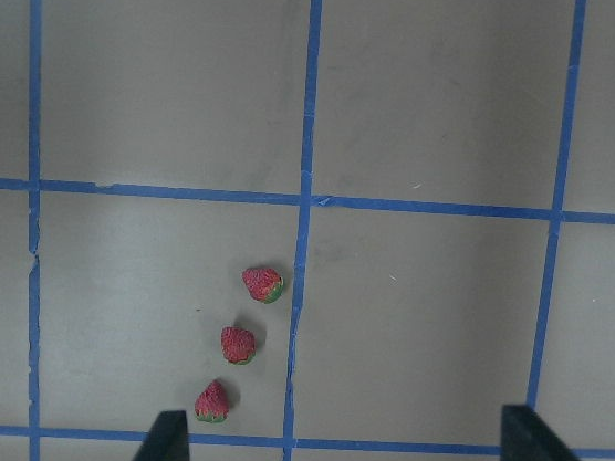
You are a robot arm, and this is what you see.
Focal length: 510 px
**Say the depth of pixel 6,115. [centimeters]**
The depth is 44.8 cm.

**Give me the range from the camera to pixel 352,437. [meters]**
I'd estimate 0.504 m.

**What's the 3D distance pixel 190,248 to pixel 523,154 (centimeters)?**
I get 31.9 cm.

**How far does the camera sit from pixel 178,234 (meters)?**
I'd estimate 0.470 m.

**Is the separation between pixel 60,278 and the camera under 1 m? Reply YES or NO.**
YES

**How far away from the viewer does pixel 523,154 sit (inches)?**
About 18.7 in from the camera.

